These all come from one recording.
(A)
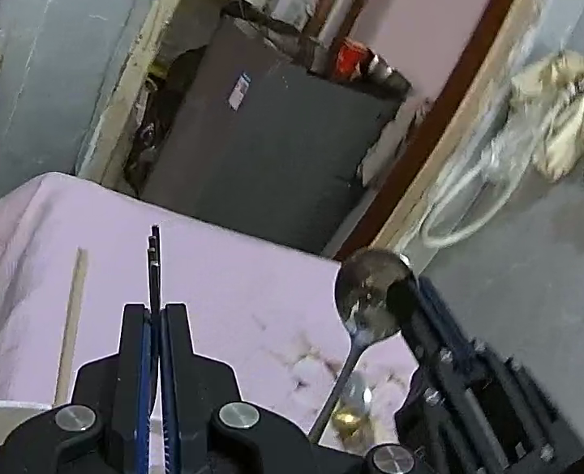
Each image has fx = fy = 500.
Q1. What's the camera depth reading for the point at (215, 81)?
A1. 150 cm.

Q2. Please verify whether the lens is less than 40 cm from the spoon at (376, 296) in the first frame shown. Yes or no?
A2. Yes.

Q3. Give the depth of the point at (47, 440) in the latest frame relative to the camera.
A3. 7 cm.

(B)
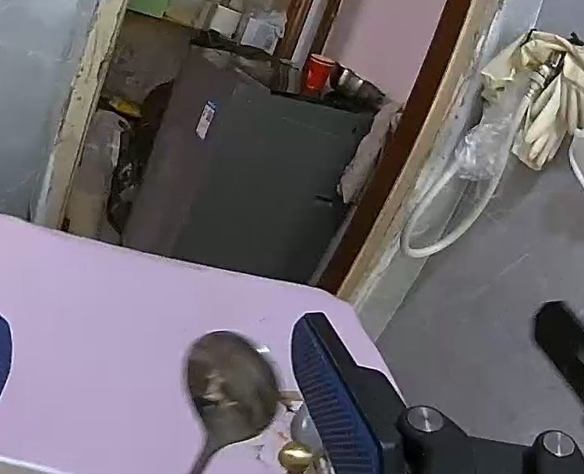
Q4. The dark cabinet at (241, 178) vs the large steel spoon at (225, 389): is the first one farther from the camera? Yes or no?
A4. Yes.

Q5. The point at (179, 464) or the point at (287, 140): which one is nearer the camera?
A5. The point at (179, 464).

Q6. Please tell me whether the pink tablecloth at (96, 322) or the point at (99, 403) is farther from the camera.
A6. The pink tablecloth at (96, 322).

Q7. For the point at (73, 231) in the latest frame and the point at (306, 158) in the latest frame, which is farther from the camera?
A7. The point at (73, 231) in the latest frame.

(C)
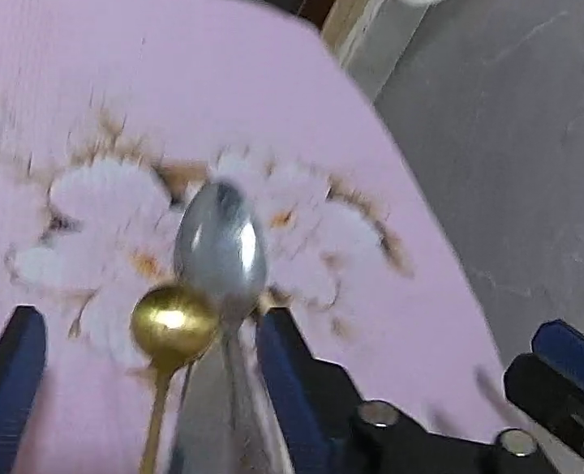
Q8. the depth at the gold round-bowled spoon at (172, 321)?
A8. 16 cm.

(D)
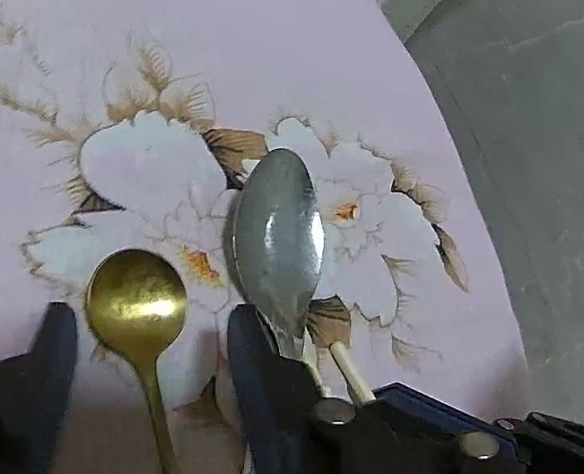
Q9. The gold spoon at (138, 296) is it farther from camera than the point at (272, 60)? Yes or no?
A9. No.

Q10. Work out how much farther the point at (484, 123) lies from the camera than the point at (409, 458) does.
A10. 66 cm.

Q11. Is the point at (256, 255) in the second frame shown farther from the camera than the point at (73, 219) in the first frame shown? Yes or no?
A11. Yes.

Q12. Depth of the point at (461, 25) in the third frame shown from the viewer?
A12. 76 cm.

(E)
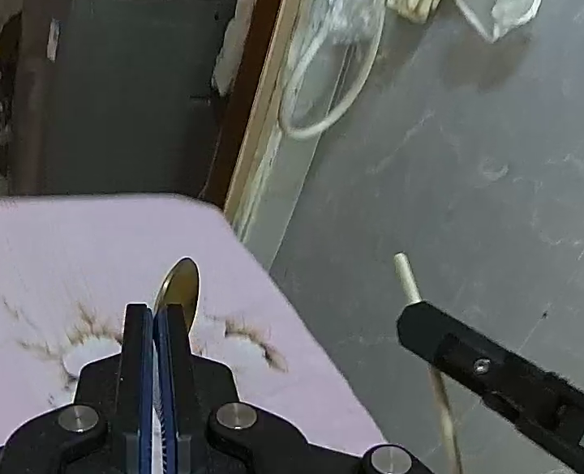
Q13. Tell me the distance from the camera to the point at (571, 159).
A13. 64 cm.

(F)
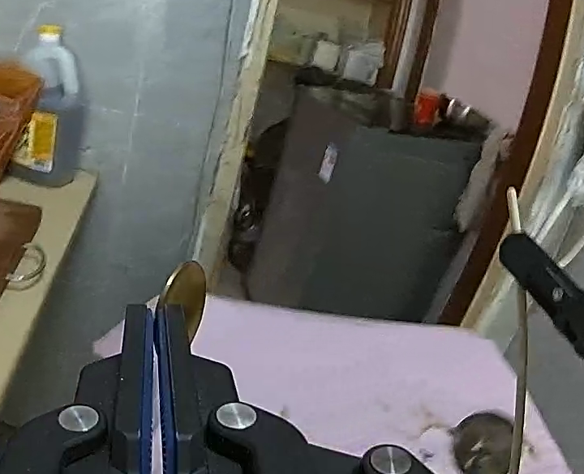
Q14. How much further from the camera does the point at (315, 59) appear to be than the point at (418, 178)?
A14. 62 cm.

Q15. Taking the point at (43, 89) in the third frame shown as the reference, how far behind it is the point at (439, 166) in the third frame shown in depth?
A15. 62 cm.

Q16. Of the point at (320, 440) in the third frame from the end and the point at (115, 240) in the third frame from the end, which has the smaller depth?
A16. The point at (320, 440) in the third frame from the end.

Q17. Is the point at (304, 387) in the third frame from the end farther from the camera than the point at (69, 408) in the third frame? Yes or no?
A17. No.

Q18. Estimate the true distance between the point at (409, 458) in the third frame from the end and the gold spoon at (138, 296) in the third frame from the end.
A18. 8 cm.

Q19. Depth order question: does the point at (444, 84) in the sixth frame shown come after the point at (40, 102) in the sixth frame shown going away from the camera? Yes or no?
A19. Yes.

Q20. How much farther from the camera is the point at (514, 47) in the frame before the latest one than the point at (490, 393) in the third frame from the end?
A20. 48 cm.

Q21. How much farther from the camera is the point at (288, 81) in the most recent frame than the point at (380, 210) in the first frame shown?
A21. 81 cm.

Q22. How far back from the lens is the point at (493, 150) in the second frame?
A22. 90 cm.

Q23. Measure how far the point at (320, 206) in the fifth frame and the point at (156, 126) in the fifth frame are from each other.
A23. 51 cm.

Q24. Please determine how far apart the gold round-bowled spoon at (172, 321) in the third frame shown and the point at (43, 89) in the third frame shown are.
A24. 14 cm.

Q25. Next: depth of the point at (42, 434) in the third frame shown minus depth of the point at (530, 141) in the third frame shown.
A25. -55 cm.

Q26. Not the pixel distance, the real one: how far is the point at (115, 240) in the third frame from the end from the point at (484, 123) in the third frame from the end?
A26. 72 cm.

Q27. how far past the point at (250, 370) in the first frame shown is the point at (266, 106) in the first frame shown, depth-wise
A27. 83 cm.

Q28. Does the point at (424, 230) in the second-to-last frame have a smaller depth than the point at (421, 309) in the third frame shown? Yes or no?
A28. No.

